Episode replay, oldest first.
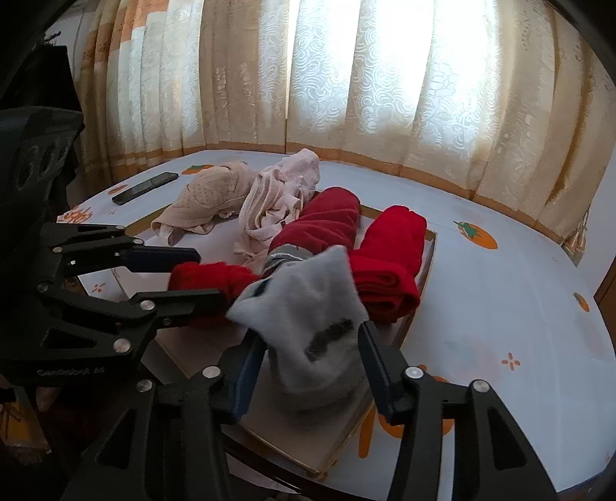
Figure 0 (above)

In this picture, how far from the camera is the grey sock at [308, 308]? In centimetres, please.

11

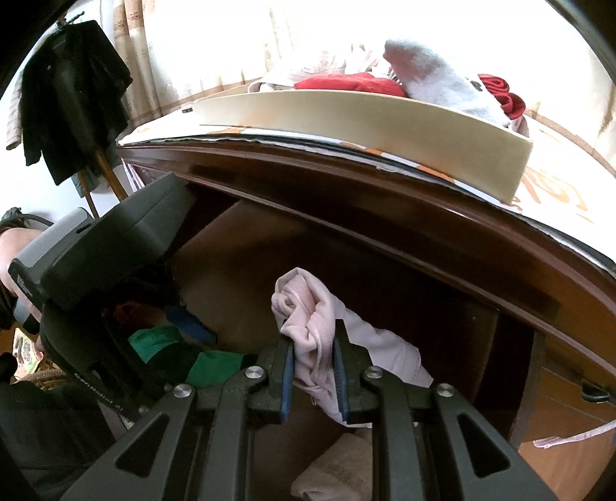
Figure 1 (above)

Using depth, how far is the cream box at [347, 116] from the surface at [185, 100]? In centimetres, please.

121

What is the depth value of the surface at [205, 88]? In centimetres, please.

70

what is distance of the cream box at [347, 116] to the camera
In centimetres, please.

10

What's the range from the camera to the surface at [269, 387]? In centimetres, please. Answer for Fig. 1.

7

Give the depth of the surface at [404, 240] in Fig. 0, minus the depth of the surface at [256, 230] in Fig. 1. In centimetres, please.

-12

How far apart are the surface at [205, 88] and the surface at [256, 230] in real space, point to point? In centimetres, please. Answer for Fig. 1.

88

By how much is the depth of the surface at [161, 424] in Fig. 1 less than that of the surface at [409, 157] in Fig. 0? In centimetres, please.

41

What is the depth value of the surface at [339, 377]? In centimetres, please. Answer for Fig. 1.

8

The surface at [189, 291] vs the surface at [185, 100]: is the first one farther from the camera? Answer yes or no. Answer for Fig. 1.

no

